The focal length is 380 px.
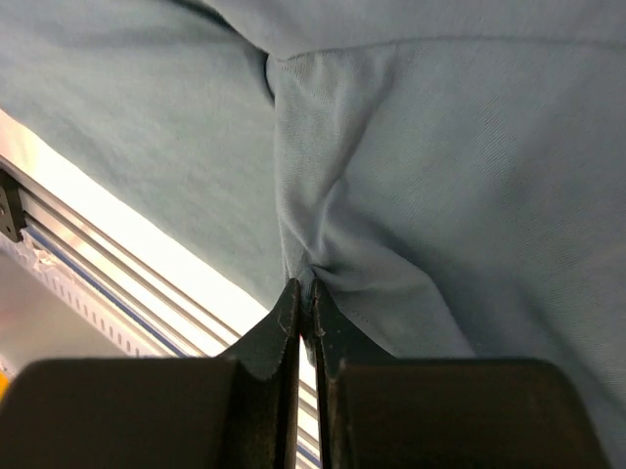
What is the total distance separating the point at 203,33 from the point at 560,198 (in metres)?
0.135

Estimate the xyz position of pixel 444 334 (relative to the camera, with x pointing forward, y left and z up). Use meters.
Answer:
(0.143, -0.050, -0.037)

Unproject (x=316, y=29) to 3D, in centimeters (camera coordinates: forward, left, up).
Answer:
(11.6, -0.2, 6.3)

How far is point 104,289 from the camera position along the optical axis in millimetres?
311

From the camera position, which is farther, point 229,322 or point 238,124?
point 229,322

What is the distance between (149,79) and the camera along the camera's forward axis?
16.4 centimetres

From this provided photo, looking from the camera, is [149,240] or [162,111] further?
[149,240]

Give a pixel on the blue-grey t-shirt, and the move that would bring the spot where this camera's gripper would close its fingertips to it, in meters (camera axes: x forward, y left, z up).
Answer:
[128, 117], offset (0.038, 0.088, 0.079)

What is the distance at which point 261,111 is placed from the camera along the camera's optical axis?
143 mm

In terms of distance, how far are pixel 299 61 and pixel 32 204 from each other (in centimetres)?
29.5

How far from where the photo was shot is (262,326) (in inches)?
3.80

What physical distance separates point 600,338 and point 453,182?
0.069 m

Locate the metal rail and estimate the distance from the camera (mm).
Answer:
(128, 254), 270 mm

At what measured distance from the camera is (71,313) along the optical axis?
0.372 m

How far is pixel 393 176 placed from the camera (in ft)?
0.423

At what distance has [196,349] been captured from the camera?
279mm

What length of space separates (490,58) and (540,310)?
0.083 metres

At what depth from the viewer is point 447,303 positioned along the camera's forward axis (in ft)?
0.466

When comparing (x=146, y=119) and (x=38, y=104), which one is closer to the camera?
(x=146, y=119)
